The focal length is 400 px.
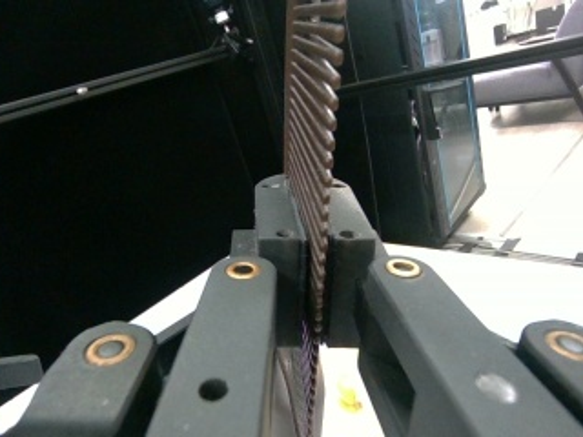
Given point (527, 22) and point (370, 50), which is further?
point (527, 22)

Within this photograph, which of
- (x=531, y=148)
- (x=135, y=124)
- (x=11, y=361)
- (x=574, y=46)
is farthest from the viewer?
(x=531, y=148)

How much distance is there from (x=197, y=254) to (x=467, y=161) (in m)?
1.381

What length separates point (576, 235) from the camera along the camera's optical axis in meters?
1.629

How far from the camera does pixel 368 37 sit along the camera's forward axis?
1.347 m

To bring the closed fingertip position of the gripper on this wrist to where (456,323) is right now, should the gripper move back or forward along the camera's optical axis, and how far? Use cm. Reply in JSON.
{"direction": "back", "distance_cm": 4.9}

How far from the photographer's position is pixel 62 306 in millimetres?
1100

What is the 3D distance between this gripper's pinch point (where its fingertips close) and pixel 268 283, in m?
0.040

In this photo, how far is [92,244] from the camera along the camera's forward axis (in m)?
1.129

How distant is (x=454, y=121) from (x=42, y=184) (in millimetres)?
1606

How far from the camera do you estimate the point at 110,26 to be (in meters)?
1.086

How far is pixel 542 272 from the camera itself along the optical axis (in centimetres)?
43.6

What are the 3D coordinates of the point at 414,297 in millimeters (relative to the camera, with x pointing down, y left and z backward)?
(14, -21, -69)

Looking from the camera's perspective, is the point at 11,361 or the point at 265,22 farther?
the point at 265,22

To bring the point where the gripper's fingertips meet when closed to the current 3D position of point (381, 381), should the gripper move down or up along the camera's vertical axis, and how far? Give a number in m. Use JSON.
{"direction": "down", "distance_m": 0.022}

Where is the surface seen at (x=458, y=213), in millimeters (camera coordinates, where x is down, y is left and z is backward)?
(-21, -768, -1869)

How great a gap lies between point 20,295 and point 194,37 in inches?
36.61

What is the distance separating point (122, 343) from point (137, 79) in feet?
3.963

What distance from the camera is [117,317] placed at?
3.949 feet

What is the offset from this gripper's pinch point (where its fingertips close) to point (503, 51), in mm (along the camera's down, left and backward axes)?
(-400, -494, -838)

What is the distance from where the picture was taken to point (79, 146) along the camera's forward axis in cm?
106.6

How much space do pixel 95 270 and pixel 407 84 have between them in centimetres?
105.9

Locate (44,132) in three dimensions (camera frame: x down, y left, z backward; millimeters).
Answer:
(-229, 651, -1004)

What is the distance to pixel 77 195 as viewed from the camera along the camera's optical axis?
108.3 cm

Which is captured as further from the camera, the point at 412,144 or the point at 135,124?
the point at 412,144

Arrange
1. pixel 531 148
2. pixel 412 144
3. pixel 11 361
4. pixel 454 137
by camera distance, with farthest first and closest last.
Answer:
pixel 531 148 > pixel 454 137 > pixel 412 144 > pixel 11 361

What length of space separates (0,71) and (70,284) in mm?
586
